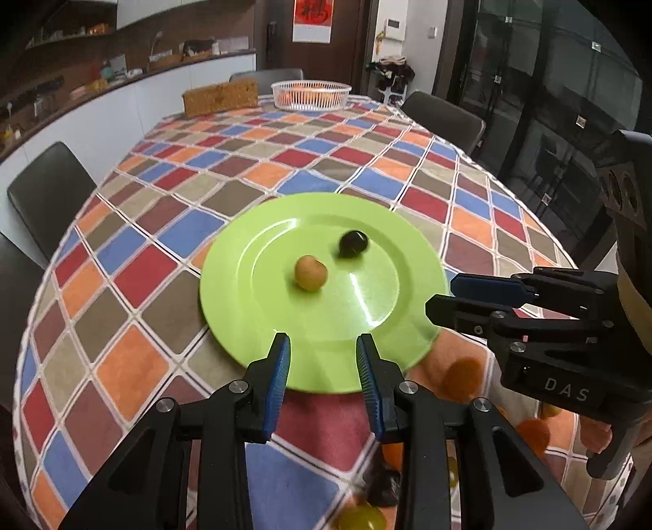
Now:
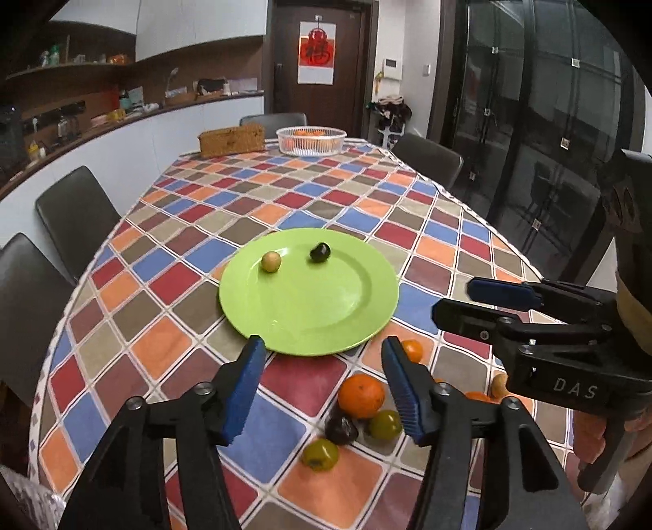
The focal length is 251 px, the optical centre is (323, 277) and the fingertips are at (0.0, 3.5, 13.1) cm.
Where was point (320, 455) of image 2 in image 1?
out of view
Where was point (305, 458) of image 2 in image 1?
[342, 528]
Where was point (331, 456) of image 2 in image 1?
[376, 527]
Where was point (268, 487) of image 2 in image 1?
out of view
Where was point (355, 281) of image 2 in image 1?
[388, 268]
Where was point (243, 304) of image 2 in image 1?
[232, 307]
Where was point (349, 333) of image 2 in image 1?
[388, 346]
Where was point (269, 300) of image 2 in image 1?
[271, 298]
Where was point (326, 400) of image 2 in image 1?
[362, 447]
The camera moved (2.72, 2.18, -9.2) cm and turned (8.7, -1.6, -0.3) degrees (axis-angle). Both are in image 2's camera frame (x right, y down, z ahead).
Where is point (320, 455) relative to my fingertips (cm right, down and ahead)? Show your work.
In image 1: out of view, so can't triangulate
Estimated depth ~ 15.3 cm
Right of the camera ~ -0.2 cm
Down from the camera ~ 13.3 cm
Offset = (right, down, depth) - fingertips = (-0.2, 13.3, 15.3) - (0.0, 3.5, 13.1) = (-0.2, 9.8, 2.2) cm
Between the fingers? no
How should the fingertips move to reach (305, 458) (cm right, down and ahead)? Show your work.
In image 1: (342, 528)
Lens distortion: too large to triangulate
Estimated depth ~ 15.5 cm
Right of the camera ~ -1.3 cm
Down from the camera ~ 13.8 cm
Offset = (right, down, depth) - fingertips = (-1.3, 13.8, 15.5) - (0.0, 3.5, 13.1) = (-1.3, 10.3, 2.4) cm
Between the fingers? no
